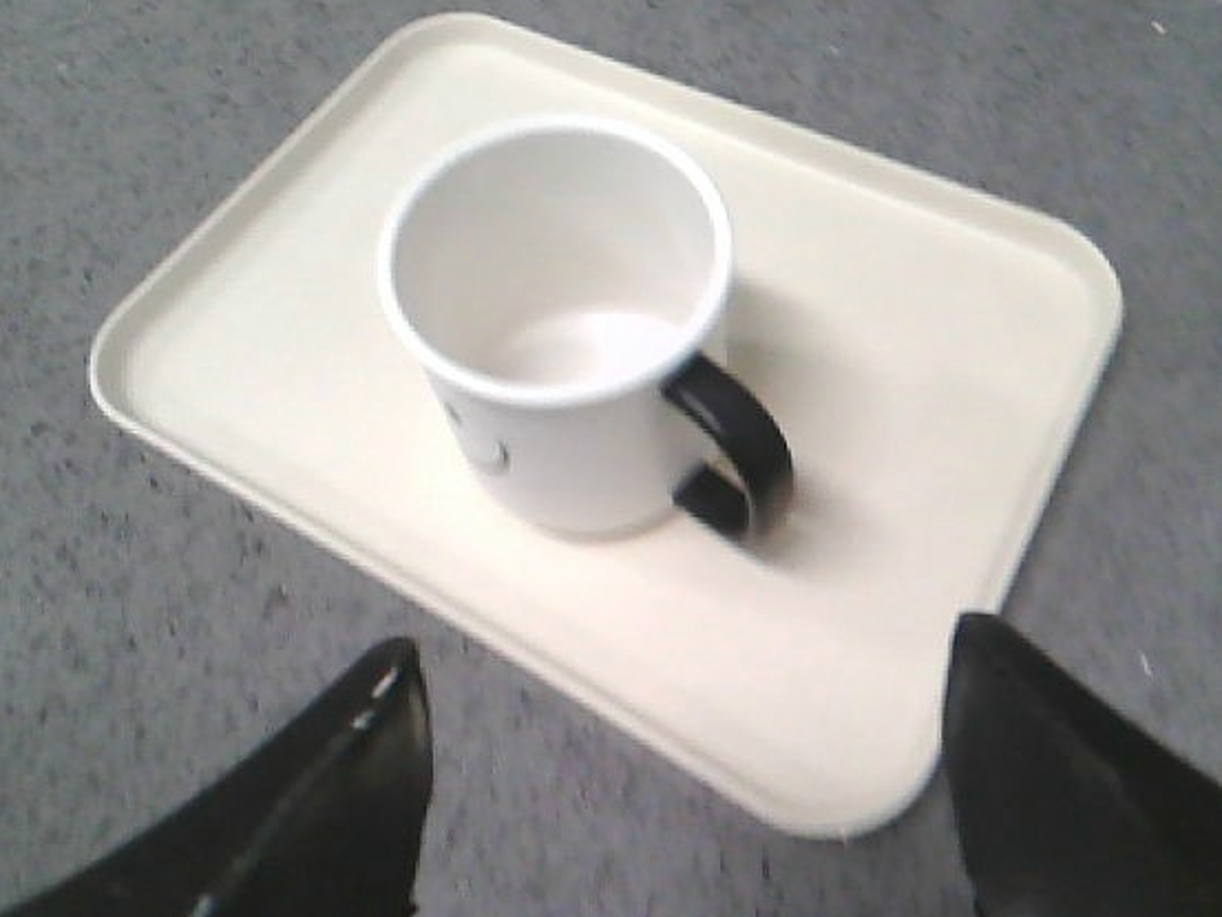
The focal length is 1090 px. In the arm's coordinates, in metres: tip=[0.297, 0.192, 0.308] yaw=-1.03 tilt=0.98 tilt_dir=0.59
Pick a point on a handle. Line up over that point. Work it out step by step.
Handle: pixel (732, 454)
Spot straight below the gripper: below the picture
Offset right in the picture: about 0.000 m
Offset up in the picture: about 0.114 m
Picture right, in the arm's axes = (cos(yaw), sin(yaw)) = (cos(-1.03), sin(-1.03)) = (0.515, -0.857)
Picture up, in the arm's axes = (-sin(yaw), cos(yaw)) = (0.857, 0.515)
Move = offset right * picture right + offset up * picture up = 0.000 * (0.515, -0.857) + 0.114 * (0.857, 0.515) = (0.098, 0.059) m
Target = tip + move = (0.297, 0.192) + (0.098, 0.059) = (0.395, 0.251) m
Distance to move = sqrt(0.098^2 + 0.059^2) = 0.114 m
Lined up already (within 0.02 m)? 0.114 >= 0.02, so no
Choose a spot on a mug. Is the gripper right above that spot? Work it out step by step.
Mug: pixel (555, 325)
Spot straight below the gripper: below the picture
Offset right in the picture: about -0.062 m
Offset up in the picture: about 0.209 m
Picture right, in the arm's axes = (cos(yaw), sin(yaw)) = (cos(-1.03), sin(-1.03)) = (0.515, -0.857)
Picture up, in the arm's axes = (-sin(yaw), cos(yaw)) = (0.857, 0.515)
Move = offset right * picture right + offset up * picture up = -0.062 * (0.515, -0.857) + 0.209 * (0.857, 0.515) = (0.147, 0.161) m
Target = tip + move = (0.297, 0.192) + (0.147, 0.161) = (0.444, 0.353) m
Distance to move = sqrt(0.147^2 + 0.161^2) = 0.218 m
Lined up (within 0.02 m)? 0.218 >= 0.02, so no
